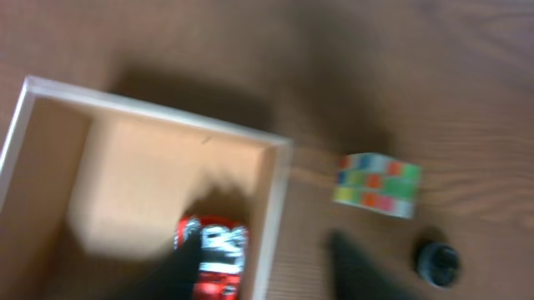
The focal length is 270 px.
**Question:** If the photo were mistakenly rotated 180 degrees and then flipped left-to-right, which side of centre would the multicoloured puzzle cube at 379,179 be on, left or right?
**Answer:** Right.

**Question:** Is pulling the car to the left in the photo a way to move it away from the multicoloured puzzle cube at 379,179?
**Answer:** Yes.

